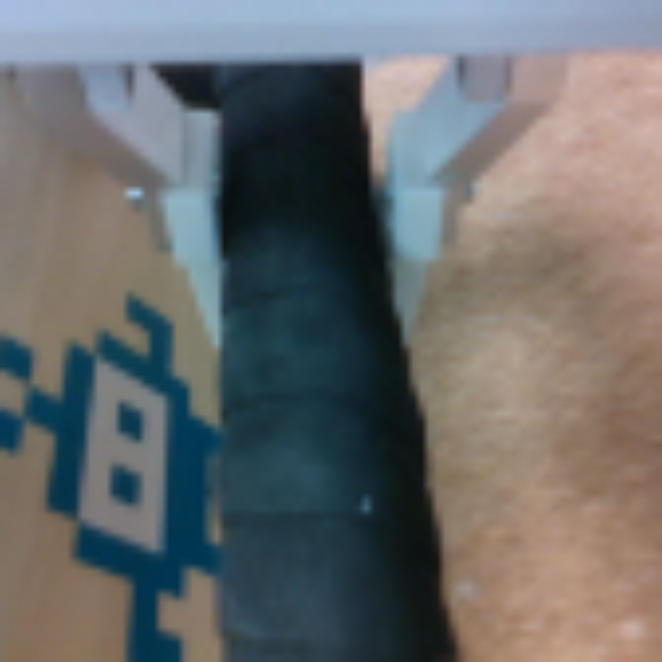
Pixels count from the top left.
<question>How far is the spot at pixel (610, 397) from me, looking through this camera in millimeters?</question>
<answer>about 201 mm</answer>
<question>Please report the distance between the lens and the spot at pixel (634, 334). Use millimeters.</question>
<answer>about 204 mm</answer>
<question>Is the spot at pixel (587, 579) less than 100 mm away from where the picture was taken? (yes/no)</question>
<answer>no</answer>
